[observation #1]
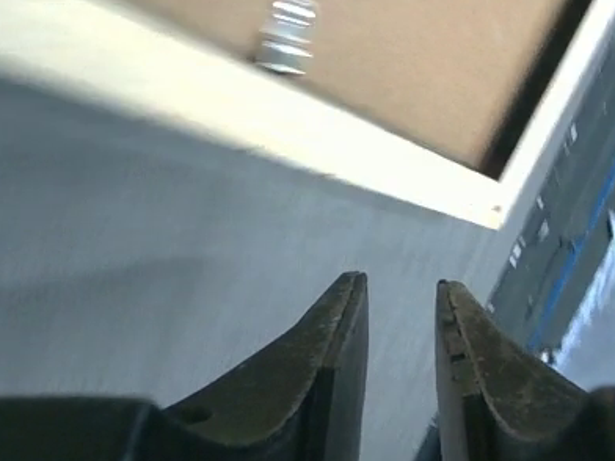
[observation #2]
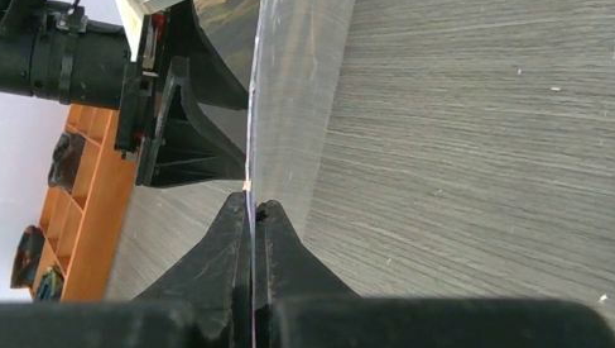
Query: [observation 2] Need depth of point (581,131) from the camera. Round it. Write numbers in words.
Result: Twenty-four centimetres
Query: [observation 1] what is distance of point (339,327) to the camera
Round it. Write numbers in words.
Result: Eleven centimetres
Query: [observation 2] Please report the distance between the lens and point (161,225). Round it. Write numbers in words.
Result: Fifty-seven centimetres
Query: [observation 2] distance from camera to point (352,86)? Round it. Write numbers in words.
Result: Thirty-six centimetres
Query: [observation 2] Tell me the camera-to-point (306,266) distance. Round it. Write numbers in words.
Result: Ten centimetres
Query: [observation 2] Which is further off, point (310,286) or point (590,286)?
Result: Point (590,286)
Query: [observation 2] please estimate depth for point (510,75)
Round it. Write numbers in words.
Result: Twenty-seven centimetres
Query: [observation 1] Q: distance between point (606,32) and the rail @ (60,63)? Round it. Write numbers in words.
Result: Twenty-one centimetres
